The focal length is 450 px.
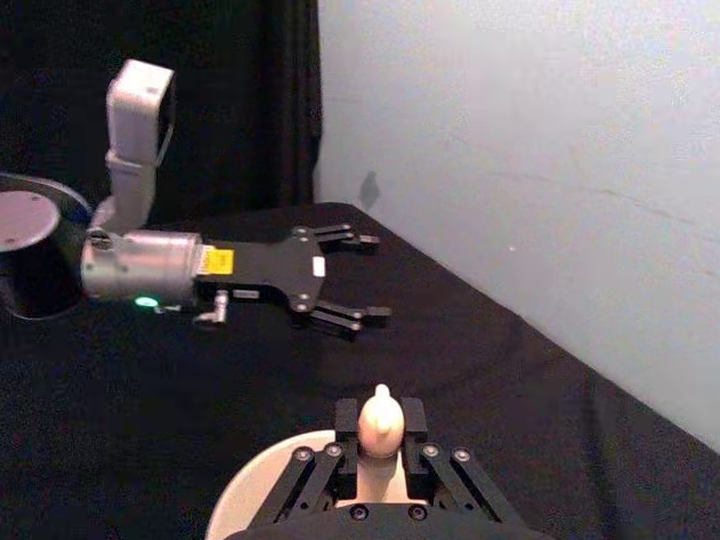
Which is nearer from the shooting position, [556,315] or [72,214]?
[72,214]

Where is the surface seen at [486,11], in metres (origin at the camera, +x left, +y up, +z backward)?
(-0.144, 0.294, -0.508)

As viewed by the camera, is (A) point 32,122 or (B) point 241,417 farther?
(A) point 32,122

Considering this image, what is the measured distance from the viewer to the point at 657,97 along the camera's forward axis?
37.4 centimetres

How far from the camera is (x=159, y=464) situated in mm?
333

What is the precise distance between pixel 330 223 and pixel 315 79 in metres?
0.312

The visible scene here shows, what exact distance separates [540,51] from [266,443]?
459 mm

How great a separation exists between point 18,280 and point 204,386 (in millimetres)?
177

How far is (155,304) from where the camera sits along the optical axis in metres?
0.336

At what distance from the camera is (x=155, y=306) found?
339mm

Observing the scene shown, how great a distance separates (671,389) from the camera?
41.1 cm

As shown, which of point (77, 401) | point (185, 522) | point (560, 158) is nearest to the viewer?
point (185, 522)

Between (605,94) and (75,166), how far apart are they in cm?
82.5

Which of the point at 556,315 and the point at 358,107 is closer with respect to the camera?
the point at 556,315

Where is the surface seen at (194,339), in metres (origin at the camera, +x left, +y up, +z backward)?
(0.175, -0.074, -0.473)

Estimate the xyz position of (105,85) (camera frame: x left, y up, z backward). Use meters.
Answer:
(0.437, 0.318, -0.763)

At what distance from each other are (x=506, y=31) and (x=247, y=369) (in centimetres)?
45.3

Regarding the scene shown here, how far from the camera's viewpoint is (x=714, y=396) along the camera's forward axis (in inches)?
14.98

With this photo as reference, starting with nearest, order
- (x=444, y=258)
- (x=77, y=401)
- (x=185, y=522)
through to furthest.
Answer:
(x=185, y=522) < (x=77, y=401) < (x=444, y=258)

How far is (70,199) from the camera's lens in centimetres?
33.4

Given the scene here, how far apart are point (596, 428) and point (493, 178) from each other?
30.0 cm

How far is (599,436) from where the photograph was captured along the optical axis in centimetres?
38.5

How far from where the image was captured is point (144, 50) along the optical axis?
76.8 centimetres
